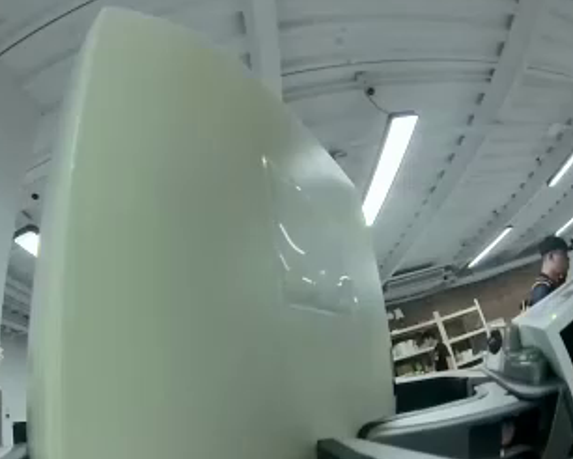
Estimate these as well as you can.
- How far off is the surface at (288, 62) from the surface at (47, 88)?
- Roughly 1.67 m.
- which of the surface at (47, 88) and the surface at (323, 122) does the camera see from farther away
- The surface at (323, 122).
- Checking: how far is the surface at (323, 122) from the surface at (299, 60)?
- Roughly 0.67 m.
